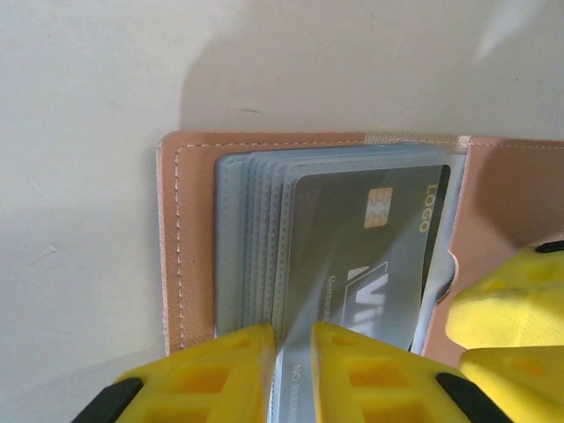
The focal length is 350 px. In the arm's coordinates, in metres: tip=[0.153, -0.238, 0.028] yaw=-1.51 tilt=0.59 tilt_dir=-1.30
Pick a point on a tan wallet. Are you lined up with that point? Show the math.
Tan wallet: at (512, 196)
Where the gripper would land: (288, 339)
Gap right in the image ≈ 0.118 m
Gap up in the image ≈ 0.020 m
Image right, in the arm's axes = (cos(yaw), sin(yaw)) = (cos(-1.51), sin(-1.51)) = (0.061, -0.998)
Image up, in the arm's axes = (-sin(yaw), cos(yaw)) = (0.998, 0.061)
Move = gap right · image right + gap up · image up = 0.118 · (0.061, -0.998) + 0.020 · (0.998, 0.061) = (0.027, -0.117) m
New position = tip + move = (0.153, -0.238) + (0.027, -0.117) = (0.180, -0.355) m
Distance to move = √(0.027² + (-0.117)²) = 0.120 m
Lined up (within 0.02 m)? 0.120 ≥ 0.02, so no
